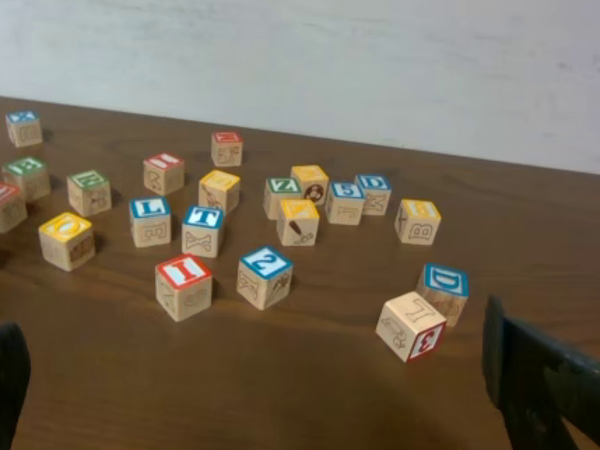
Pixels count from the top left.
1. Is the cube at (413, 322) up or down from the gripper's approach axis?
down
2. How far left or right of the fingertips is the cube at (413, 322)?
right 10.5 centimetres
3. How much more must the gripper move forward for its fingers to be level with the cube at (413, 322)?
~16.6 centimetres
